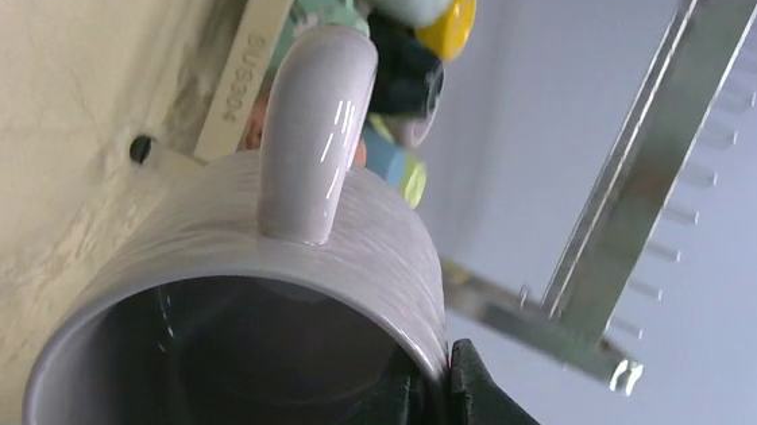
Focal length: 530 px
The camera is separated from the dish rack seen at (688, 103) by 13.5 inches.
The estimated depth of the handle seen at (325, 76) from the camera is 3.8 inches.
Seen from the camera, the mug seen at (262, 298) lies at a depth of 6.4 inches.
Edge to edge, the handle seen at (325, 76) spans 0.7 inches.
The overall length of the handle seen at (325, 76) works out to 1.7 inches.
